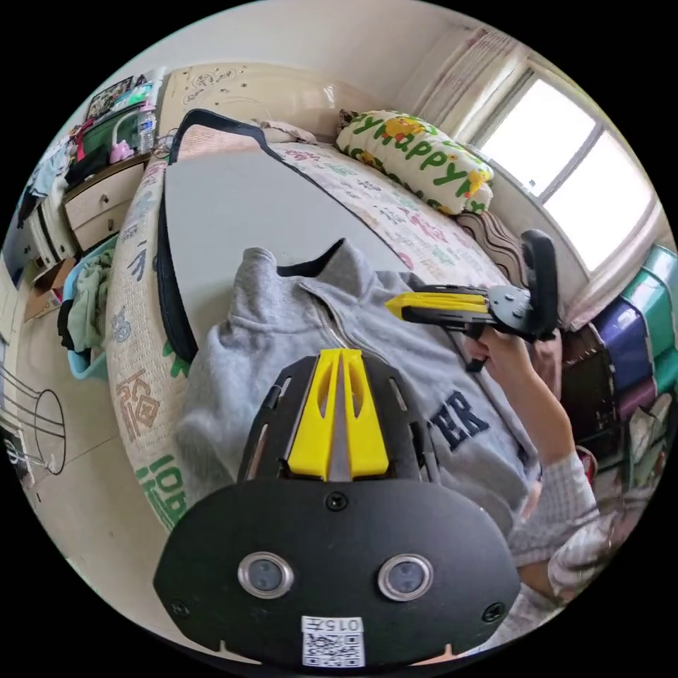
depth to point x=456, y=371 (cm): 34
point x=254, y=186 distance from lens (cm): 42
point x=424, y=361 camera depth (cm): 31
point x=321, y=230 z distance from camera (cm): 40
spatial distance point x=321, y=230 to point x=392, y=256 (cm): 17
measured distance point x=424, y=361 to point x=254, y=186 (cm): 61
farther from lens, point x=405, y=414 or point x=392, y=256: point x=392, y=256
